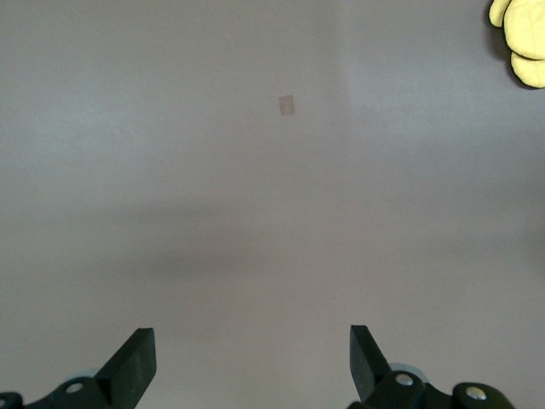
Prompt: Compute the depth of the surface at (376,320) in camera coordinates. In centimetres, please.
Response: 59.3 cm.

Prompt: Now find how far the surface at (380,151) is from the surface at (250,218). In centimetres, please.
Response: It comes to 24.4 cm.

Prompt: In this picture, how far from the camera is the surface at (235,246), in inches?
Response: 23.0 in or so.

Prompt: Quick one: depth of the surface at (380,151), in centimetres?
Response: About 54.1 cm from the camera.

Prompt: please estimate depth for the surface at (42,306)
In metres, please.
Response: 0.625 m, roughly.

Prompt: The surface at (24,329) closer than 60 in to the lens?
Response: Yes.

